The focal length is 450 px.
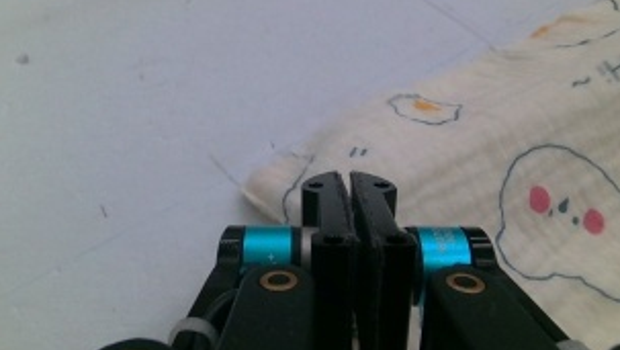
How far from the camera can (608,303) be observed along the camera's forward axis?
12.4 cm

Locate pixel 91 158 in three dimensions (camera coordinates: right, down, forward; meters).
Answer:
(-0.083, -0.006, 0.166)

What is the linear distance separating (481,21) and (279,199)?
0.155 m

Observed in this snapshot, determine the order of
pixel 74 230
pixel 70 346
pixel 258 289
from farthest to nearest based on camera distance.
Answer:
1. pixel 74 230
2. pixel 70 346
3. pixel 258 289

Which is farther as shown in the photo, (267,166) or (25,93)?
(25,93)

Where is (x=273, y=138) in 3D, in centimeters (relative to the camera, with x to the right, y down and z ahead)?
(-1.5, -1.4, 17.6)

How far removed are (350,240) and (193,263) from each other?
3.07 inches

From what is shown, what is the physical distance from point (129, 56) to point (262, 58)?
0.061 metres

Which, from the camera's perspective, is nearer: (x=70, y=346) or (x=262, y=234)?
(x=262, y=234)

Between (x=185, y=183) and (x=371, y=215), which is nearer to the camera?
(x=371, y=215)

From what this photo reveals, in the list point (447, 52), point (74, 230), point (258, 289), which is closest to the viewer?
point (258, 289)

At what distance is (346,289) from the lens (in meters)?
0.079

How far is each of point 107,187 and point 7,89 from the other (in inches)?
3.04

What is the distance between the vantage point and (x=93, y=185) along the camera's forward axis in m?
0.159

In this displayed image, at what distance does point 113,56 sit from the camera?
0.670 feet

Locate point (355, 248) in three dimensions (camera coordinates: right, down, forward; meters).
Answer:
(0.008, 0.013, 0.080)

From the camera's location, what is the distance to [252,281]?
7.0 centimetres

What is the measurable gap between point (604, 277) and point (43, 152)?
0.643 ft

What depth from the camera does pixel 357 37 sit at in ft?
0.714

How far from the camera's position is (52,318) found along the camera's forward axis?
0.128 meters

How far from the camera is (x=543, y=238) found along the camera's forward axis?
0.136 m

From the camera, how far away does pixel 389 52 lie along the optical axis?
0.694ft

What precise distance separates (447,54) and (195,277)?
0.504 feet
